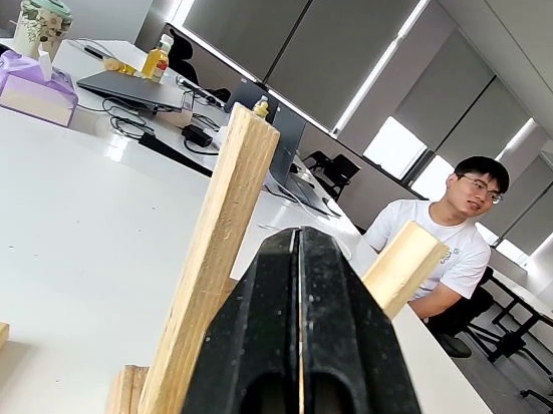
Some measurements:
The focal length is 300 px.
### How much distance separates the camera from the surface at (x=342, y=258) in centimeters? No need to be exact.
7

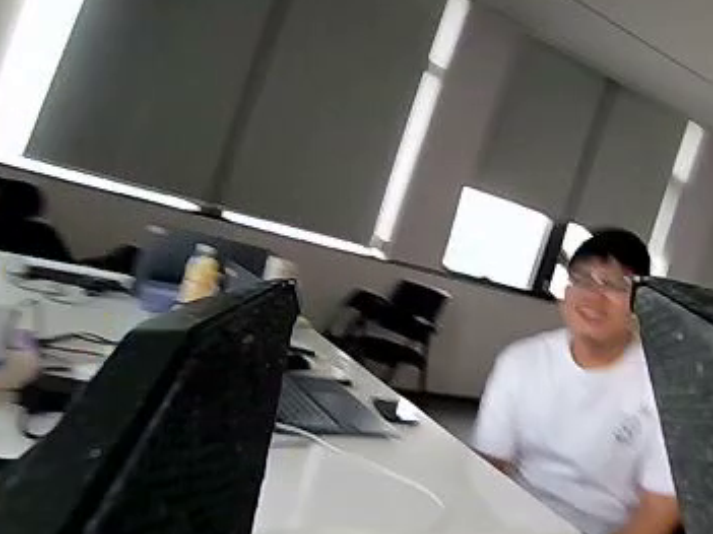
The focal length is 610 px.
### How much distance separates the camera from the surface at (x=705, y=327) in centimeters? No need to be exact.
7

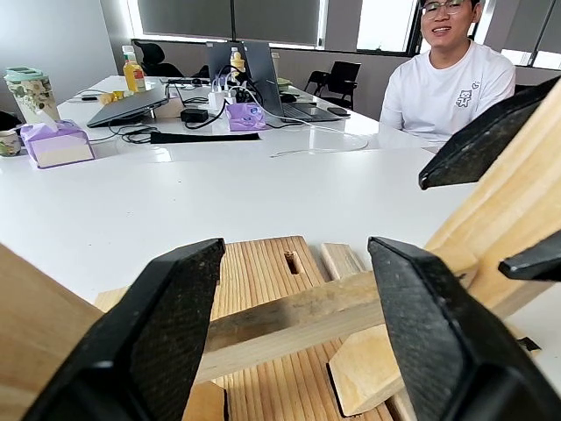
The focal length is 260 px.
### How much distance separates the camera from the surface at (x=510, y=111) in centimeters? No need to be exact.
10

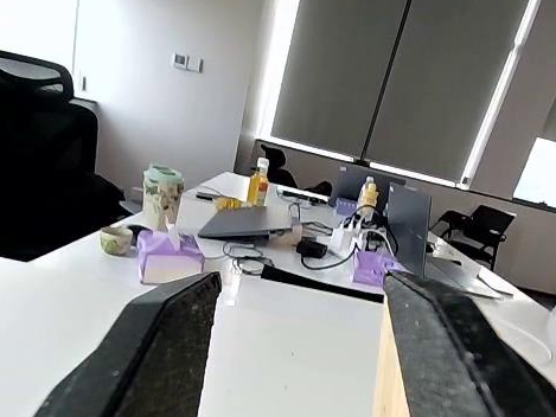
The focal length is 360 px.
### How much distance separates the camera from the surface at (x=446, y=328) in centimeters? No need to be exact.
6

